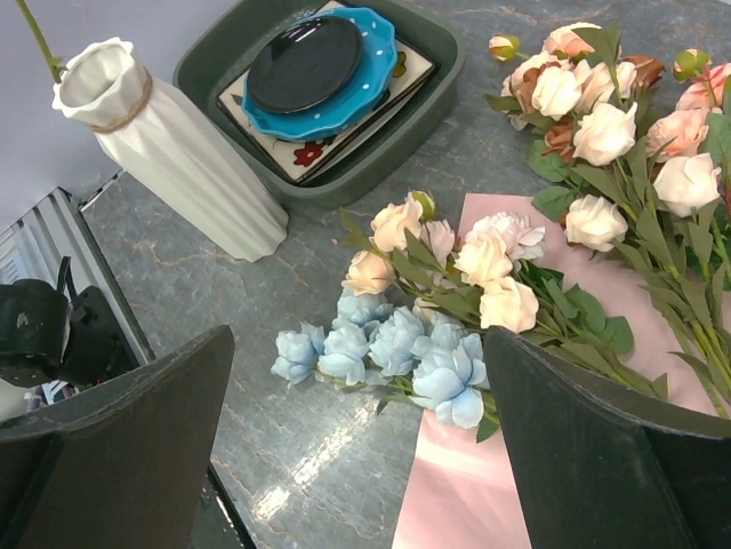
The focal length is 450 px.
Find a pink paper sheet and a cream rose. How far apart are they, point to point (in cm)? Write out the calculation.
Pink paper sheet: pixel (460, 500), depth ≈ 35.4 cm
Cream rose: pixel (687, 183), depth ≈ 31.7 cm
Offset across the image ≈ 29.0 cm
Depth offset = 35.4 - 31.7 = 3.7 cm
Distance = √(offset across the image² + depth offset²) = √(29.0² + 3.7²) = 29.2 cm
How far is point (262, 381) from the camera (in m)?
0.450
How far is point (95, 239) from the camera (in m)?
0.608
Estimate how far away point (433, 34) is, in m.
0.492
